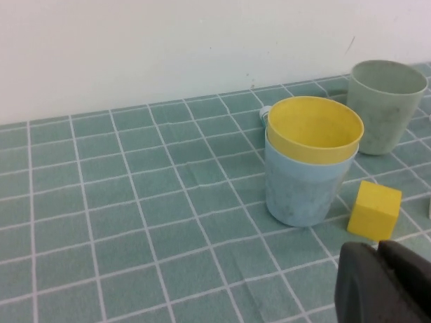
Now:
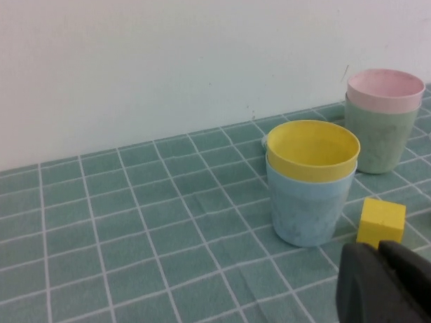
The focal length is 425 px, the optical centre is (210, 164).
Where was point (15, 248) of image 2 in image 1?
[1, 210]
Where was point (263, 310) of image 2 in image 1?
[251, 290]
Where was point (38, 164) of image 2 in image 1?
[27, 121]
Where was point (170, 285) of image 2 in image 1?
[159, 258]
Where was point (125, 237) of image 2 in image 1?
[114, 205]
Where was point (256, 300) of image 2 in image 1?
[244, 279]
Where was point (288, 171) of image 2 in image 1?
[287, 151]
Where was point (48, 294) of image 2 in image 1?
[33, 260]
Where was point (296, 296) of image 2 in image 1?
[284, 277]
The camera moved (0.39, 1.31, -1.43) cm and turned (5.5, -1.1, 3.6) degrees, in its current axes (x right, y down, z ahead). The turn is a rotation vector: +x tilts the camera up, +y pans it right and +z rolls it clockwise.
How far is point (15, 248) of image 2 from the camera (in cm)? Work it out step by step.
In image 1: (1, 210)
Lens distortion: small
With the camera's turn undone = (1, 210) rotated by (-5.5, 1.1, -3.6) degrees = (12, 264)
Disparity in y = 264 - 248 = 16 px
Pixels from centre = 264 - 164 = 100 px
Depth = (focal length · move down - pixels from centre · move ahead) / disparity = (425 · 1.31 - 100 · (-1.43)) / 16 = (556.75 - (-143)) / 16 = 699.75 / 16 = 43.7 cm
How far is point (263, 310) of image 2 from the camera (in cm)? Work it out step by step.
In image 1: (251, 290)
Lens distortion: small
With the camera's turn undone = (251, 290) rotated by (-5.5, 1.1, -3.6) degrees = (270, 333)
Disparity in y = 333 - 310 = 23 px
Pixels from centre = 333 - 164 = 169 px
Depth = (focal length · move down - pixels from centre · move ahead) / disparity = (425 · 1.31 - 169 · (-1.43)) / 23 = (556.75 - (-241.67)) / 23 = 798.42 / 23 = 34.7 cm
